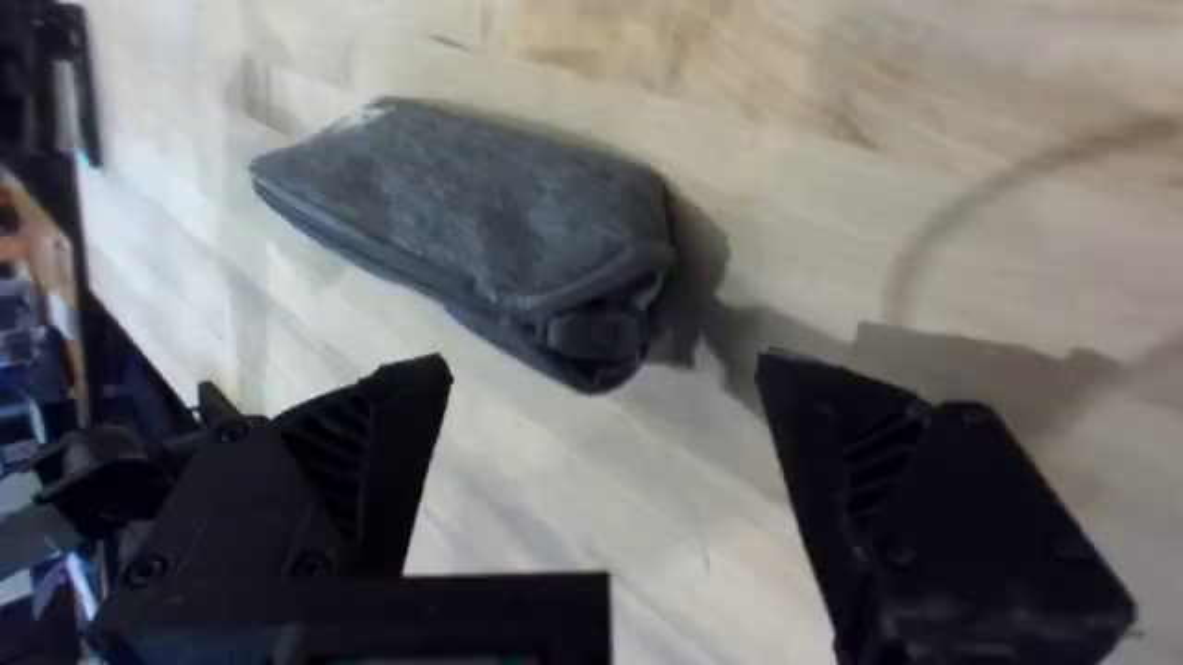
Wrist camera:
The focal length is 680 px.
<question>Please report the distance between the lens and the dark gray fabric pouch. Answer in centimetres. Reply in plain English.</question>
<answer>The camera is separated from the dark gray fabric pouch by 24.4cm.</answer>
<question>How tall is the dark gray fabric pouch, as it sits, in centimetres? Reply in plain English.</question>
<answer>As it sits, the dark gray fabric pouch is 9.1cm tall.</answer>
